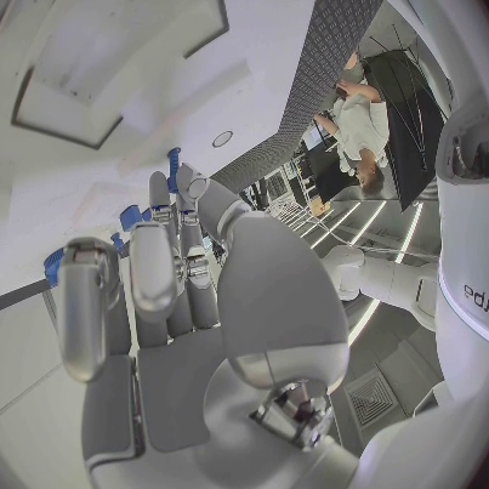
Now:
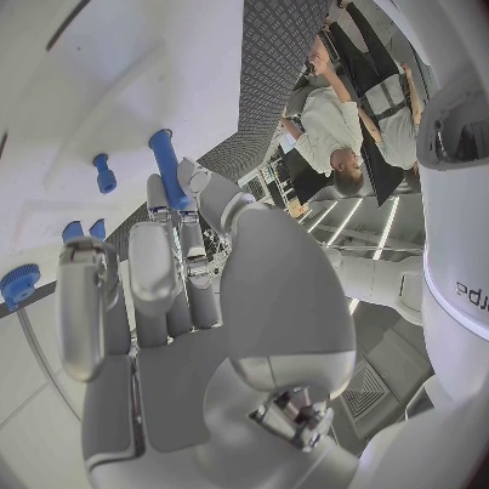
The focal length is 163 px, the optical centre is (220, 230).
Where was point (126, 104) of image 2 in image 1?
[209, 109]
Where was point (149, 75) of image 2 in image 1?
[231, 88]
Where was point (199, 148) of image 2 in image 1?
[246, 147]
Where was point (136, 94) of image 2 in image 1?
[218, 102]
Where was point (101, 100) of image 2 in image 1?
[193, 103]
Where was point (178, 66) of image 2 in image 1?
[253, 83]
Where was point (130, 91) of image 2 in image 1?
[215, 99]
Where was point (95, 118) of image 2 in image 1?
[183, 117]
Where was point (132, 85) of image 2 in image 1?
[218, 95]
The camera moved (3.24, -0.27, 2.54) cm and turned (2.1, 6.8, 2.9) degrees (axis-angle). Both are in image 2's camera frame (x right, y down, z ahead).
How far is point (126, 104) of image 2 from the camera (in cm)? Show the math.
In image 1: (209, 109)
Lens distortion: too large to triangulate
Estimated depth ≈ 7.6 cm
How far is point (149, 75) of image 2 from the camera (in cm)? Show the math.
In image 1: (231, 88)
Lens distortion: too large to triangulate
Estimated depth ≈ 7.1 cm
